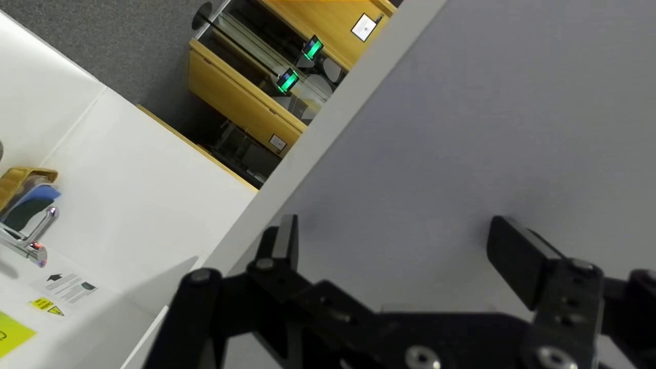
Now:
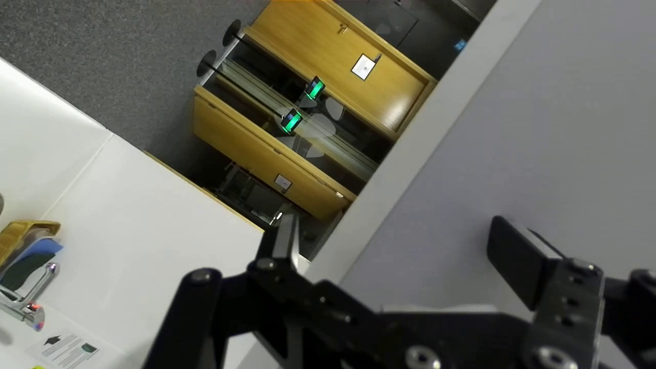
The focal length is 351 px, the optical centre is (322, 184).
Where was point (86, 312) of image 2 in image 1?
[84, 254]
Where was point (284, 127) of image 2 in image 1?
[280, 86]
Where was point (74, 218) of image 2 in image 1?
[71, 168]
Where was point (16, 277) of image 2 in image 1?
[18, 219]
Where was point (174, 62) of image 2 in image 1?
[168, 13]
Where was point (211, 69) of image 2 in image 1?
[207, 23]
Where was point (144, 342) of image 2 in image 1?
[139, 285]
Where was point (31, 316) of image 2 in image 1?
[35, 254]
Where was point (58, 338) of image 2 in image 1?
[60, 276]
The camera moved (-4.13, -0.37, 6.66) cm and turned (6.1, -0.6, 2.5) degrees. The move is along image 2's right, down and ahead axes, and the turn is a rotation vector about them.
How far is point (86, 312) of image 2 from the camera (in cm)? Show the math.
Same point in image 1: (84, 254)
Lens distortion: small
With the camera's turn undone = (84, 254) rotated by (-6.1, 0.6, -2.5) degrees = (87, 304)
Shift in y = 304 − 312 = -8 px, too small to triangulate
Depth ≈ 118.6 cm
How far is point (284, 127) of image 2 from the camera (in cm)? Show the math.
Same point in image 1: (280, 86)
Lens distortion: small
With the camera's turn undone = (280, 86) rotated by (-6.1, 0.6, -2.5) degrees = (281, 127)
Shift in x = 281 − 284 = -3 px, too small to triangulate
Depth ≈ 435.4 cm
